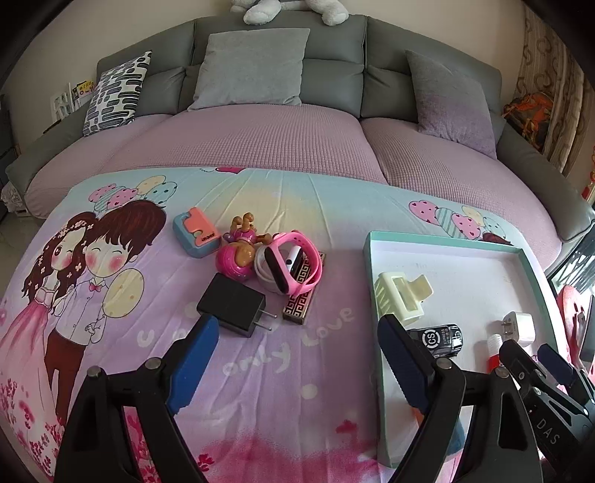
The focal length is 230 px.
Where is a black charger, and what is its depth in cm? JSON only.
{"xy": [231, 304], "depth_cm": 18.7}
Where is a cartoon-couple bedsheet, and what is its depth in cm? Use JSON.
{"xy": [260, 371], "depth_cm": 17.5}
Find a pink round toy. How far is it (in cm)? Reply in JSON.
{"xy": [234, 260], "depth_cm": 20.4}
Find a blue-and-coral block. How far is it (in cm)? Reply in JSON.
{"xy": [196, 232], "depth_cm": 24.5}
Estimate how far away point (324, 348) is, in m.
0.190
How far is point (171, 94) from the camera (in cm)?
72.3
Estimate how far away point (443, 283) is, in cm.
22.9
